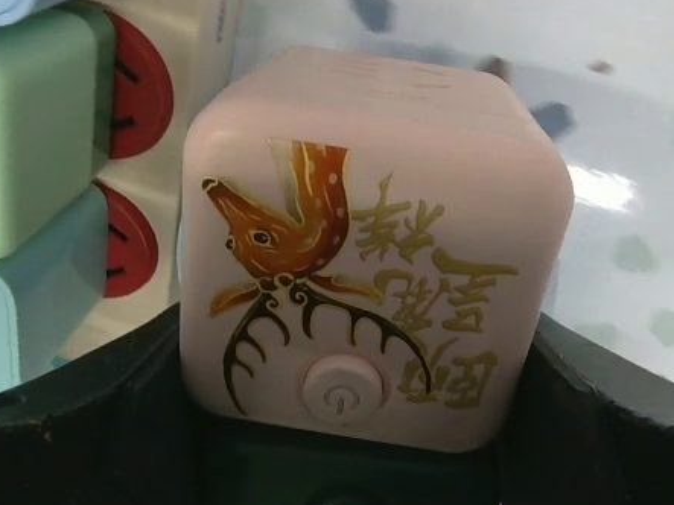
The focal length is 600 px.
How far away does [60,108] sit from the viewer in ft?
0.38

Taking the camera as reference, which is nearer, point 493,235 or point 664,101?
point 493,235

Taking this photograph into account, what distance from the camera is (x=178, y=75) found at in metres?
0.13

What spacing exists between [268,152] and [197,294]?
0.086ft

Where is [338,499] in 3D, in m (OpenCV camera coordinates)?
(0.000, 0.043, 0.106)

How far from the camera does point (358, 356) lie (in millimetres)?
95

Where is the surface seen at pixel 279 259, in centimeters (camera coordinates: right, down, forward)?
(-0.8, 0.1, 8.9)

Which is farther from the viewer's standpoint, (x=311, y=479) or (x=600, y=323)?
(x=600, y=323)

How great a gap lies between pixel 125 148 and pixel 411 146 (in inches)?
3.48

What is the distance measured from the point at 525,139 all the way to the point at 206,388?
6.5cm

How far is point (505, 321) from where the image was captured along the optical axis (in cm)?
9.1

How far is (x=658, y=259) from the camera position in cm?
17.5

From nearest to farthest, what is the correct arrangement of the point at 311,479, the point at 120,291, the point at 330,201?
the point at 330,201, the point at 311,479, the point at 120,291

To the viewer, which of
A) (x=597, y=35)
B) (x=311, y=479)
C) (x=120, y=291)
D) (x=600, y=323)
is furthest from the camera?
(x=600, y=323)

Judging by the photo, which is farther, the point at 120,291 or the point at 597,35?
the point at 120,291

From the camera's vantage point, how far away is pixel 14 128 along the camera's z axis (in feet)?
0.34

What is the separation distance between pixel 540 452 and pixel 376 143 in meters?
0.06

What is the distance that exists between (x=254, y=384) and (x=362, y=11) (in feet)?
0.33

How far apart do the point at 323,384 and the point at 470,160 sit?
42 mm

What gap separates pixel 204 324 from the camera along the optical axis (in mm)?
96

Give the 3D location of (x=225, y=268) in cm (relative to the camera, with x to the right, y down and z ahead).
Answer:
(-1.6, 0.2, 9.0)

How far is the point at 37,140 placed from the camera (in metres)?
0.11

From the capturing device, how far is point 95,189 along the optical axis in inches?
5.85
